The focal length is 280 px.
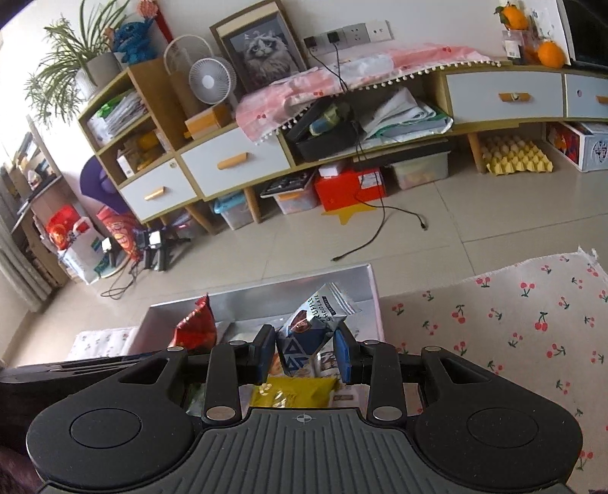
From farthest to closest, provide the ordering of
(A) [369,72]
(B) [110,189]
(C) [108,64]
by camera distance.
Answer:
1. (B) [110,189]
2. (C) [108,64]
3. (A) [369,72]

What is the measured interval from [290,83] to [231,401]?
3.061 ft

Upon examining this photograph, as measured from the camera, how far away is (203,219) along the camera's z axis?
3.792ft

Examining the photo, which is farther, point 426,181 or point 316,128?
point 426,181

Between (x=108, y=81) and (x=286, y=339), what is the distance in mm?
1274

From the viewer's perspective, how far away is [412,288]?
0.644m

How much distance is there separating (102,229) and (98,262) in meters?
0.208

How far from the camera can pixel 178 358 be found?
0.265ft

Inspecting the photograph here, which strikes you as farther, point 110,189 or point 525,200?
point 110,189

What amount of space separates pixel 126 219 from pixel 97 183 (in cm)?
25.4

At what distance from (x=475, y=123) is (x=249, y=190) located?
0.825 meters

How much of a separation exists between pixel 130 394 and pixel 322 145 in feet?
2.845

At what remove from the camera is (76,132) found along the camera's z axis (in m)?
1.075

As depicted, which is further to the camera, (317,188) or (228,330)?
(317,188)

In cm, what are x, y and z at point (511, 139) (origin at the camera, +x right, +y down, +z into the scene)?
(83.2, -49.8, 84.2)

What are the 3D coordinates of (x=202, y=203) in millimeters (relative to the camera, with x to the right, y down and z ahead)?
(-433, -252, 1130)

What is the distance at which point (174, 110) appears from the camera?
89.1 cm

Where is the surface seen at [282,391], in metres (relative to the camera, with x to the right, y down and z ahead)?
(-0.014, 0.078, 0.160)

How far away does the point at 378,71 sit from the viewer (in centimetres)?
66.9

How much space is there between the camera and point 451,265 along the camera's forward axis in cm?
64.3

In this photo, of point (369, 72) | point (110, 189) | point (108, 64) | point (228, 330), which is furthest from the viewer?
point (110, 189)

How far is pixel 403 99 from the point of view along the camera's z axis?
2.440 ft

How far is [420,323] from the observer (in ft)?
0.726
